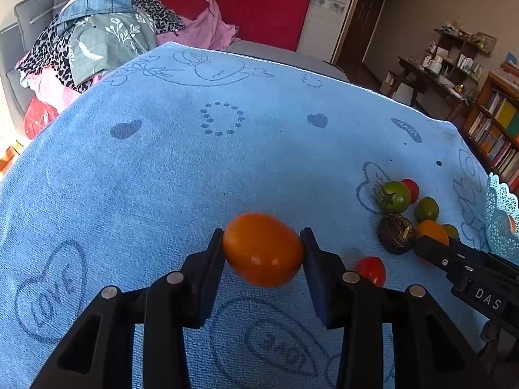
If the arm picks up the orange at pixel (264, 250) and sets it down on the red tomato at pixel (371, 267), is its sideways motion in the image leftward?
No.
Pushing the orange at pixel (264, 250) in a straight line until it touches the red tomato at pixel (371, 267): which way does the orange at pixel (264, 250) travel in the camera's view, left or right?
Right.
